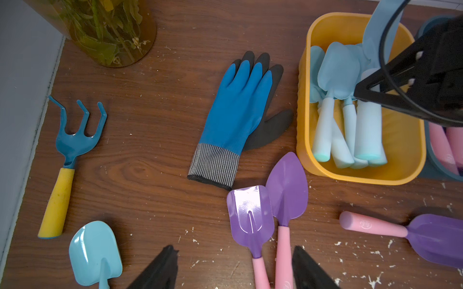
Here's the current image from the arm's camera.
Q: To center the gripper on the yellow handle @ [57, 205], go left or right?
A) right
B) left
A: B) left
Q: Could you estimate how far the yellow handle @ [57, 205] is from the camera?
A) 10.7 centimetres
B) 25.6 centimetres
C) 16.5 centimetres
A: B) 25.6 centimetres
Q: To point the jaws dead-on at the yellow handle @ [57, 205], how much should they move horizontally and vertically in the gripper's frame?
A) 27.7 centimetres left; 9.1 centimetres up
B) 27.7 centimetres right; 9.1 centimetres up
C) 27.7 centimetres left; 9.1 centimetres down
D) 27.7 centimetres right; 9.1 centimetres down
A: C) 27.7 centimetres left; 9.1 centimetres down
